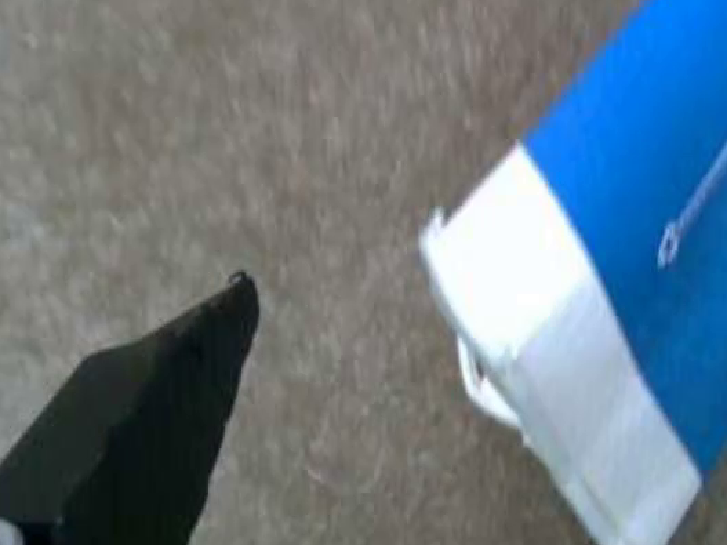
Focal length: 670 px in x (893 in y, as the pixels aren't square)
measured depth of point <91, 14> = 25.4 cm
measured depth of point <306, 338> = 21.5 cm
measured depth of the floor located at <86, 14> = 25.6 cm
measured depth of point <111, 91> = 25.0 cm
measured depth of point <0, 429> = 26.6 cm
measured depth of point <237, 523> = 22.3 cm
